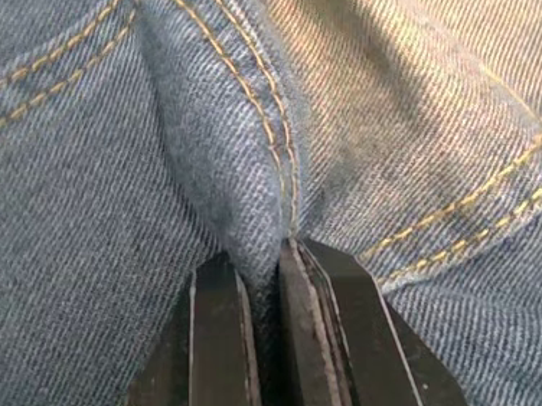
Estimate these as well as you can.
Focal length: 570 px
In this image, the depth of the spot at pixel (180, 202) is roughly 10.0 centimeters.
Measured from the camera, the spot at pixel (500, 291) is 9.6 centimeters away.
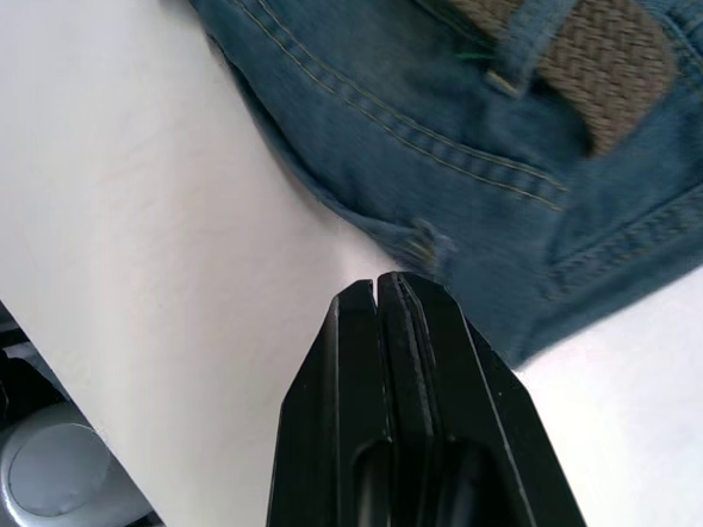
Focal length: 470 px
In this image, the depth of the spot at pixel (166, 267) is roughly 18.0 centimeters.
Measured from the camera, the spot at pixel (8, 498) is 28.3 centimeters away.
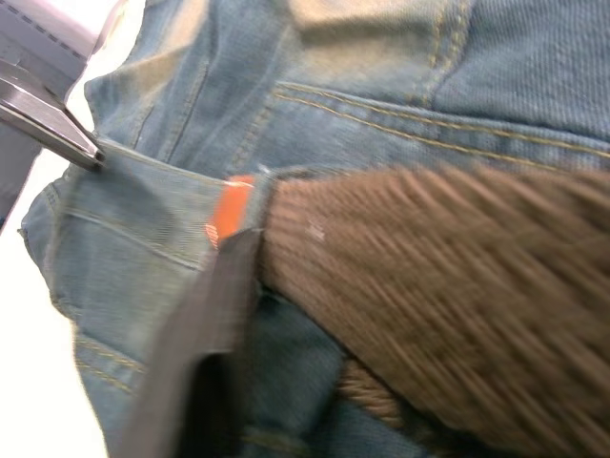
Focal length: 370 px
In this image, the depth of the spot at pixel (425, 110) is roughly 10.2 centimeters.
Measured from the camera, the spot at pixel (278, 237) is 9.1 centimeters away.
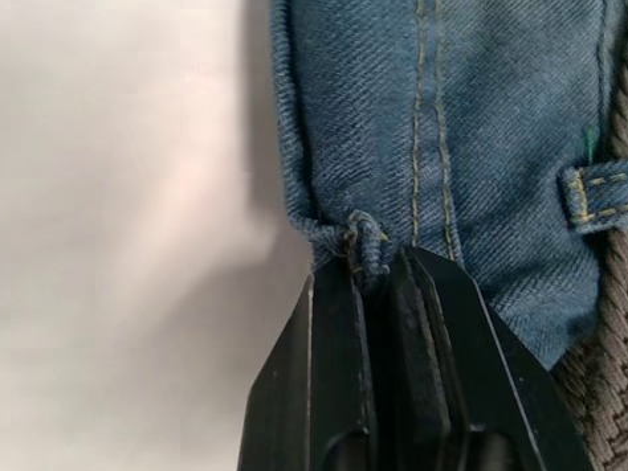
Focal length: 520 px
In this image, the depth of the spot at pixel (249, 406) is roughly 6.5 centimeters.
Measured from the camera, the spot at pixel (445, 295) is 7.1 centimeters away.
